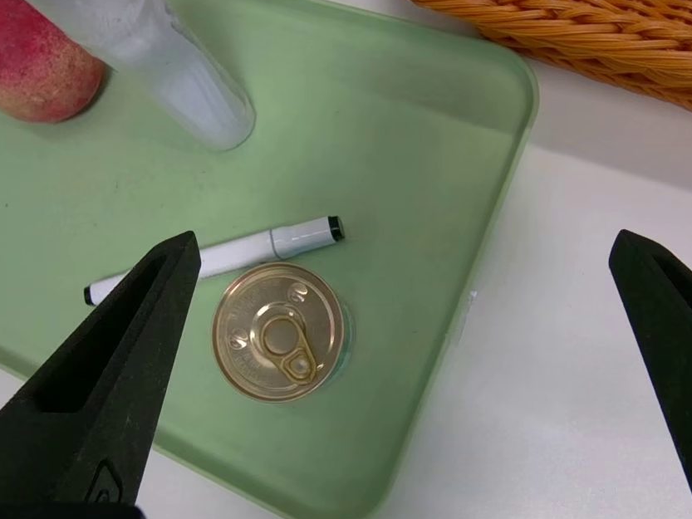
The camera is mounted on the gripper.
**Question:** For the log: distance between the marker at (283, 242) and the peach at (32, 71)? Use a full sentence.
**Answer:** Between the marker at (283, 242) and the peach at (32, 71), the distance is 168mm.

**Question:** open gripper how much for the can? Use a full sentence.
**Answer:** Width-wise, the can comes in at 66mm.

